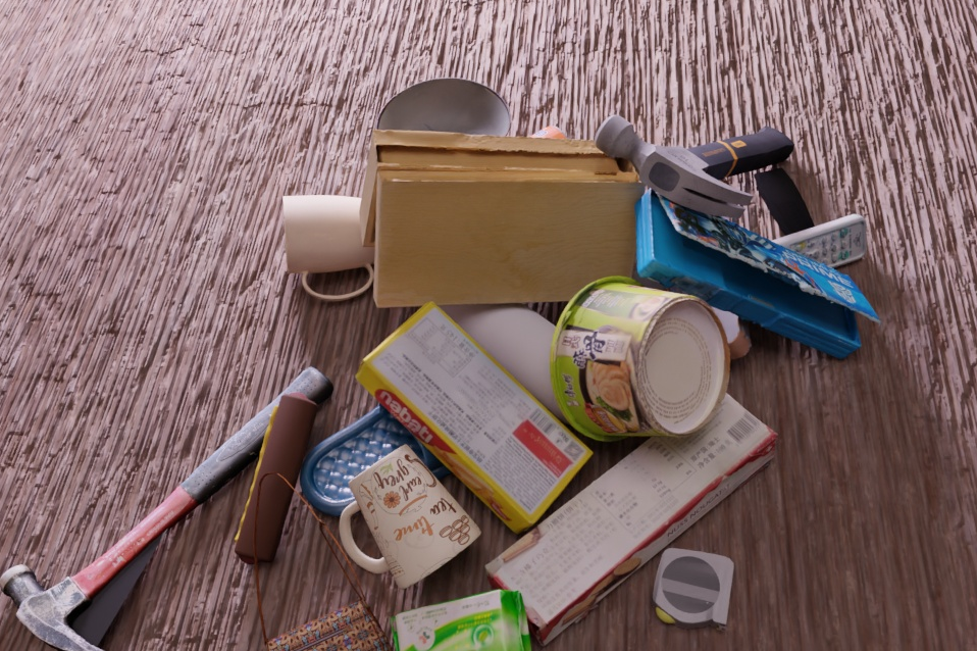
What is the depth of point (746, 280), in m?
0.831
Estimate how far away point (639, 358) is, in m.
0.752
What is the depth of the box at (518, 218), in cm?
88.3
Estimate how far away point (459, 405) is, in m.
0.798
